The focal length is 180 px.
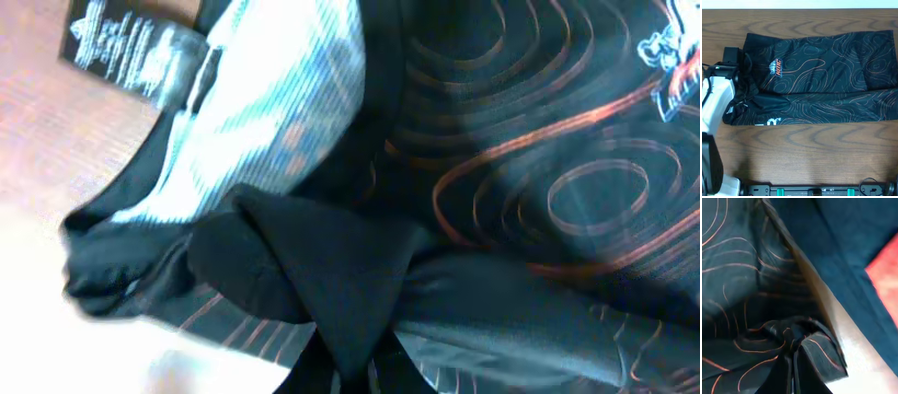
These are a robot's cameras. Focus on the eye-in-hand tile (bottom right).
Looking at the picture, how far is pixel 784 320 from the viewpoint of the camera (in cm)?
18.6

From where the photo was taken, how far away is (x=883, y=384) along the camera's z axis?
21.0cm

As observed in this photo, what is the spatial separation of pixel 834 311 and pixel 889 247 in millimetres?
79

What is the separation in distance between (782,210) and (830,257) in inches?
2.29

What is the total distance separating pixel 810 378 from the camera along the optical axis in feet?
0.213

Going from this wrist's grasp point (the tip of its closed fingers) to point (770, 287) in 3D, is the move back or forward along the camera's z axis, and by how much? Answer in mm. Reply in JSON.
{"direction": "forward", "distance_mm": 92}

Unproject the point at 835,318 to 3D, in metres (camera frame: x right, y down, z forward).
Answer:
(0.037, 0.024, 0.191)

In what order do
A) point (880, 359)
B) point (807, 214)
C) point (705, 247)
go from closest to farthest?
point (807, 214) → point (705, 247) → point (880, 359)

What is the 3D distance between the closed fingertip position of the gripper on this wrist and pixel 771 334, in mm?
96

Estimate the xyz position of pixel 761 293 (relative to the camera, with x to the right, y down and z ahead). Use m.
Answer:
(-0.042, -0.003, 0.189)

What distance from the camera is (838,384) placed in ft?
0.694

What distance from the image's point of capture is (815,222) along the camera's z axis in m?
0.153

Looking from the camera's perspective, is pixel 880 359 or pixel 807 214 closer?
pixel 807 214

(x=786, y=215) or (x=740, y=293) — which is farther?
(x=740, y=293)

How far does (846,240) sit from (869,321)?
84 mm

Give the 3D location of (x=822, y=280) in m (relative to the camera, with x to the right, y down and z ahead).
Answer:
(0.022, -0.016, 0.173)

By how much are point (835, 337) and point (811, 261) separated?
88 mm

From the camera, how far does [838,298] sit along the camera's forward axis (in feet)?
0.587

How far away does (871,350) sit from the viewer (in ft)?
0.656

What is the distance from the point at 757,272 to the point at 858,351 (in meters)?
0.140

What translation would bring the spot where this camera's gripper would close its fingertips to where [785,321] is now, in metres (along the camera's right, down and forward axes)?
(-0.010, -0.008, 0.091)

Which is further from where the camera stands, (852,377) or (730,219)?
(852,377)

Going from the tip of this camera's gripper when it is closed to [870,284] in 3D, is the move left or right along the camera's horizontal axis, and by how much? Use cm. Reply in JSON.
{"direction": "right", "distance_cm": 7.1}

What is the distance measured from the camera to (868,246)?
0.523ft

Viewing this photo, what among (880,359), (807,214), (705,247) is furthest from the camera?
(880,359)

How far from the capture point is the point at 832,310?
0.189 m

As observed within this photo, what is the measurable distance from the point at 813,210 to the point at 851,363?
16.6 centimetres
